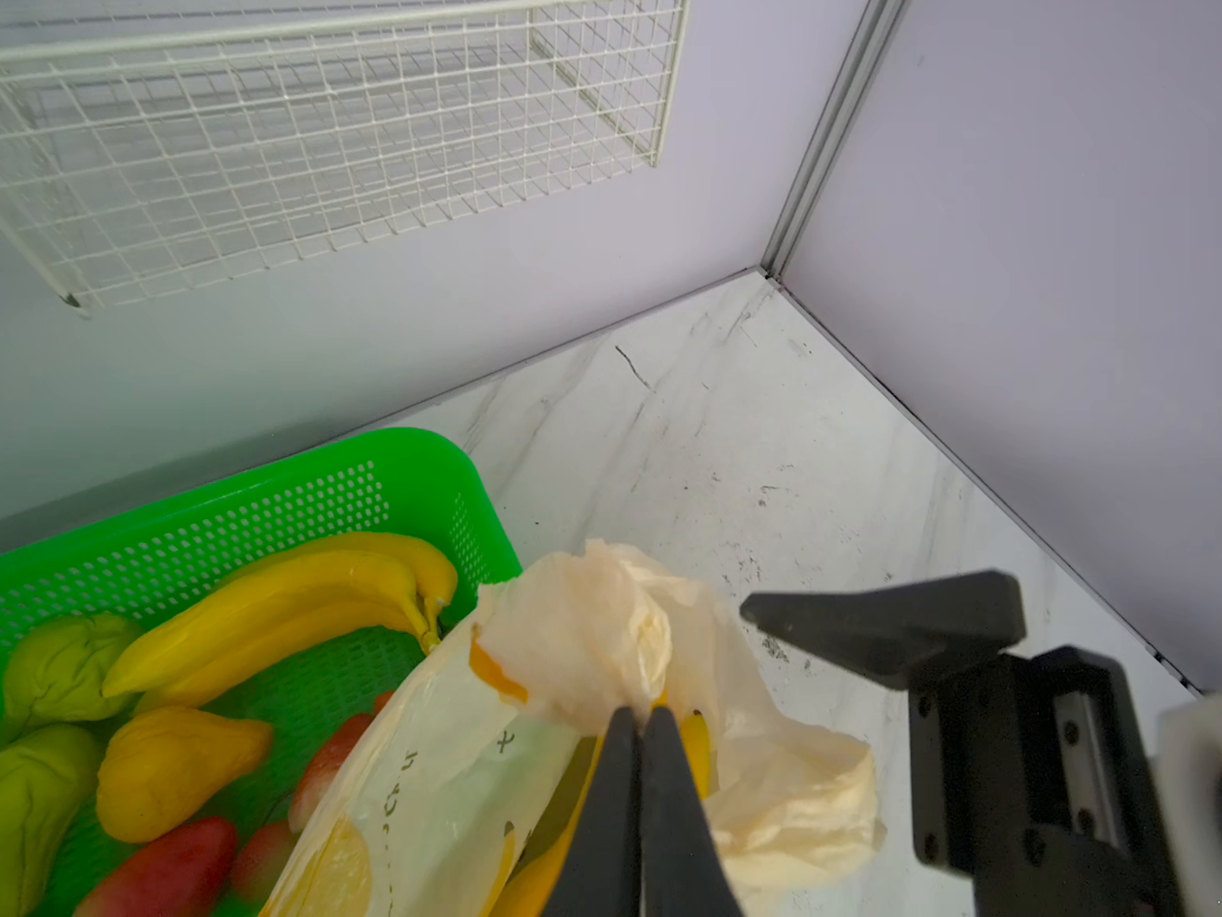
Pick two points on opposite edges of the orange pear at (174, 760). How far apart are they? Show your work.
Real size ~ 6.4 cm
Opposite edges: (140, 713), (205, 802)
Size in pixels = sqrt((205 - 140)**2 + (802 - 713)**2) = 110 px
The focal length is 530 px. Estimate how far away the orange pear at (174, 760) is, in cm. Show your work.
Distance from the camera = focal length * real size / size in pixels = 530 * 6.4 / 110 = 30.8 cm
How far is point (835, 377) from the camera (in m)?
0.70
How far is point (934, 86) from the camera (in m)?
0.58
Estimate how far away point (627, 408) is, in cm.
60.6
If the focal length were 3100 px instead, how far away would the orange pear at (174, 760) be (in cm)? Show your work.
Distance from the camera = focal length * real size / size in pixels = 3100 * 6.4 / 110 = 180.4 cm
